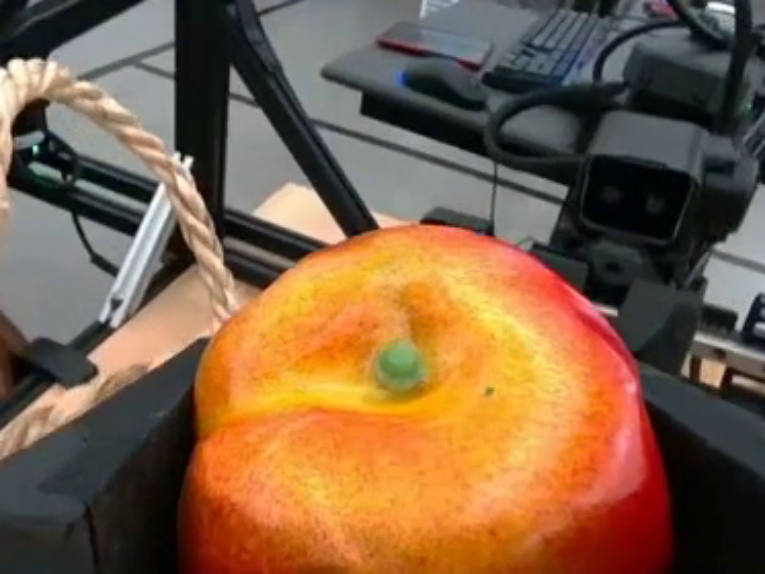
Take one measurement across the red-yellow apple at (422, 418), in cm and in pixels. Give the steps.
Physical span ≈ 5.3 cm
Opposite edges: (195, 418), (647, 418)
Span in the image = 647 - 195 = 452 px
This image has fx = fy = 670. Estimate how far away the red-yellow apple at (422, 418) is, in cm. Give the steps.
Distance = focal length · physical span / span in the image = 670 · 5.3 / 452 = 7.9 cm
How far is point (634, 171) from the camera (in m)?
0.28
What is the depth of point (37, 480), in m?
0.06
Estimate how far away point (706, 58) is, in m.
0.32
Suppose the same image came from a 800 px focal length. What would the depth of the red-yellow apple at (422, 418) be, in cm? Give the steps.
Distance = focal length · physical span / span in the image = 800 · 5.3 / 452 = 9.4 cm
